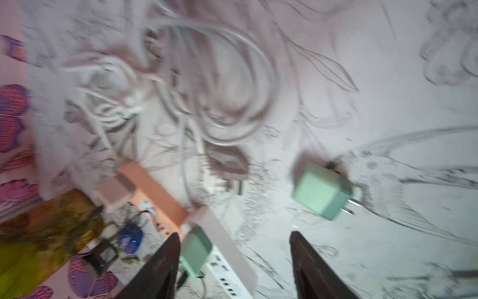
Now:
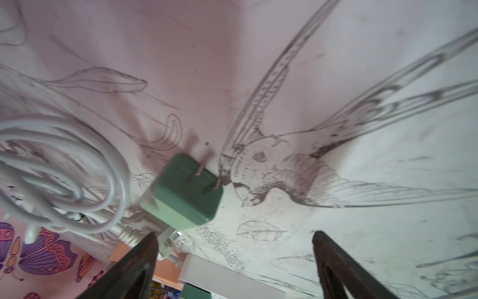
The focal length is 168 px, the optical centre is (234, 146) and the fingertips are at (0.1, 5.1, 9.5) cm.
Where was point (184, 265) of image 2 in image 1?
[199, 212]
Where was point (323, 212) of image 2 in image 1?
[370, 216]
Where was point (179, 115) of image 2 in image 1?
[352, 116]
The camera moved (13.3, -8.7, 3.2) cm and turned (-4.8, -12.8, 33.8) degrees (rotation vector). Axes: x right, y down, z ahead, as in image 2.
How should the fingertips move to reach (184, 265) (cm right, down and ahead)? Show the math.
Same point in image 1: (199, 212)
Lens distortion: small
With the camera's turn undone = (199, 212) rotated by (4.8, 12.8, -33.8) degrees = (273, 195)
Shift in x = 273 - 184 = 89 px
Pixels from centre = 273 - 234 = 39 px
Depth = (focal length · move right - pixels from centre · move ahead) / shift = (168 · 13.3 - 39 · 3.2) / 89 = (2234.4 - 124.8) / 89 = 2109.6 / 89 = 23.7 cm
Right of the camera ≈ -7.1 cm
Down from the camera ≈ 15.7 cm
From the fingertips = (right, down, depth) - fingertips = (-7.1, 15.7, 23.7) - (0.1, 5.1, 9.5) = (-7.2, 10.6, 14.2) cm
Between the fingers? no
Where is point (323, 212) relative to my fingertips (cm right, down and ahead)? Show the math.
Same point in image 1: (370, 216)
Lens distortion: small
With the camera's turn undone = (370, 216) rotated by (4.8, 12.8, -33.8) degrees = (462, 96)
Shift in x = 462 - 323 = 139 px
Pixels from centre = 462 - 234 = 228 px
Depth = (focal length · move right - pixels from centre · move ahead) / shift = (168 · 13.3 - 228 · 3.2) / 139 = (2234.4 - 729.6) / 139 = 1504.8 / 139 = 10.8 cm
Right of the camera ≈ 5.7 cm
Down from the camera ≈ 4.0 cm
From the fingertips = (right, down, depth) - fingertips = (5.7, 4.0, 10.8) - (0.1, 5.1, 9.5) = (5.6, -1.1, 1.3) cm
Between the fingers? no
